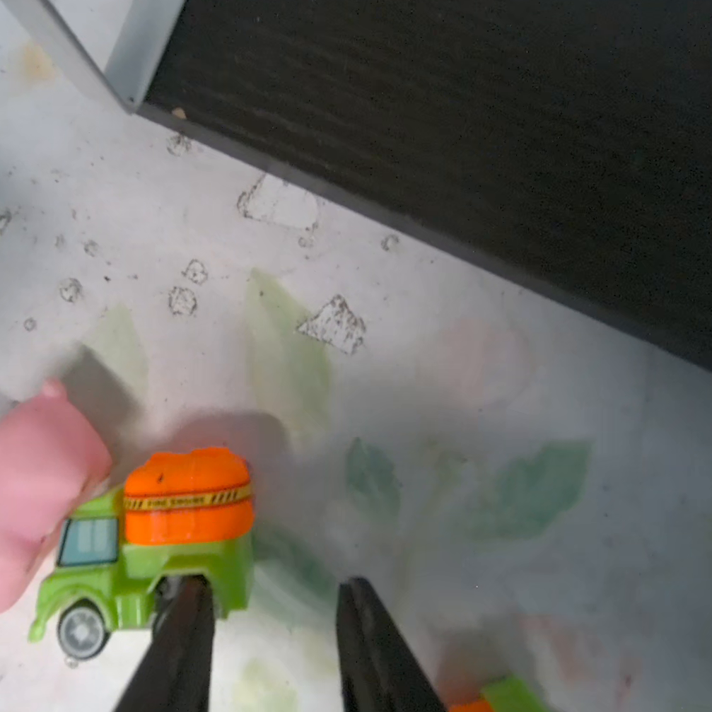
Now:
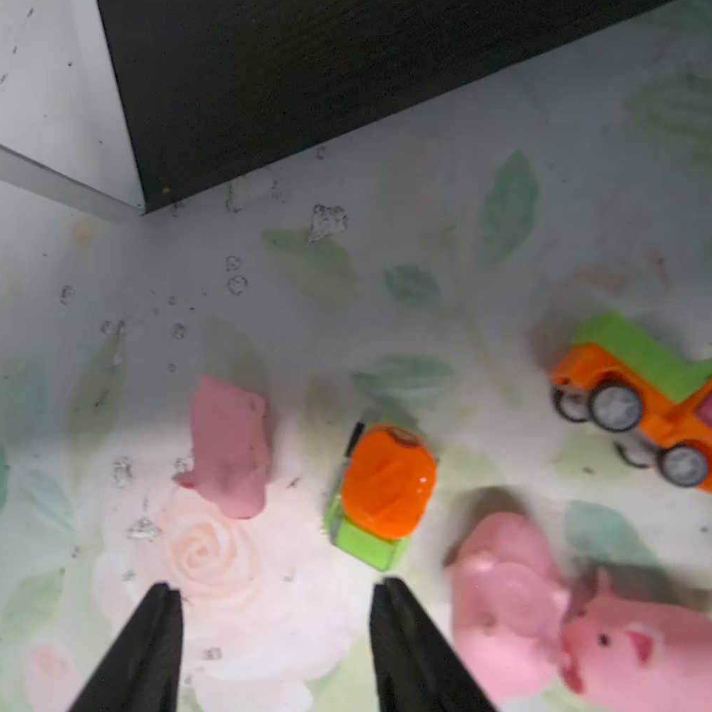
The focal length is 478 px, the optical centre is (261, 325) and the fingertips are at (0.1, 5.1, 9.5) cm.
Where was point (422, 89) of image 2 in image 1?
[546, 279]
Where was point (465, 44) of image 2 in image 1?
[637, 284]
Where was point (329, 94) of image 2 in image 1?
[454, 191]
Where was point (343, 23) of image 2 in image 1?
[533, 126]
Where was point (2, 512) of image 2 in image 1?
out of view
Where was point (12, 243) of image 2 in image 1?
out of view
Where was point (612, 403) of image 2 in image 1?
out of view
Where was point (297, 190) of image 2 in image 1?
[331, 258]
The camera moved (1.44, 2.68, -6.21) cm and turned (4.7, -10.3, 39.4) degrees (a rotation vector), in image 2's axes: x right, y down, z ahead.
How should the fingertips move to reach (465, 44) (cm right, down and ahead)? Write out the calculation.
Match in image 1: (637, 284)
Lens distortion: small
Corrected for the turn = (637, 284) rotated by (-4.7, 10.3, -39.4) degrees = (658, 27)
Parallax in x = 658 - 465 = 193 px
Pixels from centre = 658 - 261 = 397 px
Depth = (focal length × move right - pixels from centre × move ahead) / parallax = (478 × 1.44 - 397 × (-6.21)) / 193 = (688.32 - (-2465.37)) / 193 = 3153.69 / 193 = 16.3 cm
Right of the camera ≈ 7.0 cm
Down from the camera ≈ -8.9 cm
Offset = (right, down, depth) - fingertips = (7.0, -8.9, 16.3) - (0.1, 5.1, 9.5) = (6.9, -14.0, 6.8) cm
If I closed now, would that point be between the fingertips? no
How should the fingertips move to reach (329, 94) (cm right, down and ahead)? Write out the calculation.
Match in image 1: (454, 191)
Lens distortion: small
Corrected for the turn = (454, 191) rotated by (-4.7, 10.3, -39.4) degrees = (421, 98)
Parallax in x = 421 - 329 = 92 px
Pixels from centre = 421 - 261 = 160 px
Depth = (focal length × move right - pixels from centre × move ahead) / parallax = (478 × 1.44 - 160 × (-6.21)) / 92 = (688.32 - (-993.6)) / 92 = 1681.92 / 92 = 18.3 cm
Right of the camera ≈ 2.6 cm
Down from the camera ≈ -8.3 cm
Offset = (right, down, depth) - fingertips = (2.6, -8.3, 18.3) - (0.1, 5.1, 9.5) = (2.5, -13.4, 8.8) cm
If I closed now, would that point be between the fingertips? no
